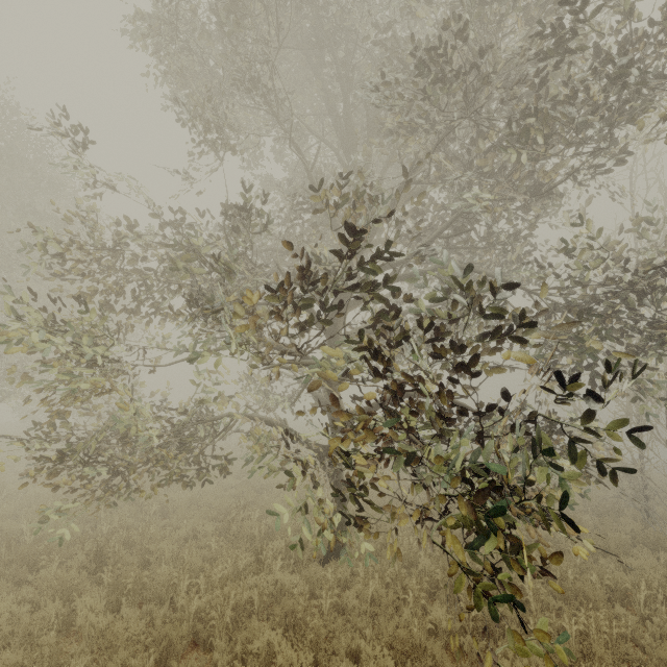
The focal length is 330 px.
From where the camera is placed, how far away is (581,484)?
2895 millimetres

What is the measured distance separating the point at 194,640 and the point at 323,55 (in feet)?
44.4

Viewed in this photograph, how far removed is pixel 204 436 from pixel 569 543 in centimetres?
946

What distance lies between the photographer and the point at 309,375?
4.07 m

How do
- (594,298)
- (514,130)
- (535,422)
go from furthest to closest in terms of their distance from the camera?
(594,298) → (514,130) → (535,422)

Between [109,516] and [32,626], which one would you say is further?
[109,516]

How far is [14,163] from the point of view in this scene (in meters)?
11.8

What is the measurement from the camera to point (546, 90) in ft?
16.8

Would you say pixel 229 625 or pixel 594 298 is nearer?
pixel 229 625

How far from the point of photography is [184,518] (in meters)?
9.60

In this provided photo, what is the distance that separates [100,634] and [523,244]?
972 cm

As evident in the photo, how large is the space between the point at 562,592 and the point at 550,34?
596 centimetres

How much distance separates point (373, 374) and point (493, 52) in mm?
5688

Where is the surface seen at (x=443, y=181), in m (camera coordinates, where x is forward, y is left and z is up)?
(7.52, -2.48, 3.42)

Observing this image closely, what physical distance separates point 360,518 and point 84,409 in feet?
20.7

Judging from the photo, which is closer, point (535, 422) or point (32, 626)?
point (535, 422)

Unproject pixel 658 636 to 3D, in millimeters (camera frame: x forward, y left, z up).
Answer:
(5844, -5689, -5305)

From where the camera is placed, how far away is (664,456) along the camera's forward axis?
3173cm

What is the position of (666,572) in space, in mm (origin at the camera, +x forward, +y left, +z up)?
(7719, -7707, -5536)

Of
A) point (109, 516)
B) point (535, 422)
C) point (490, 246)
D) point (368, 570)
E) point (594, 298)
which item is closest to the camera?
point (535, 422)

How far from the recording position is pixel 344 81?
8977 mm

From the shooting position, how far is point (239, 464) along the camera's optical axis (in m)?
17.2

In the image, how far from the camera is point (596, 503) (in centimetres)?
1279
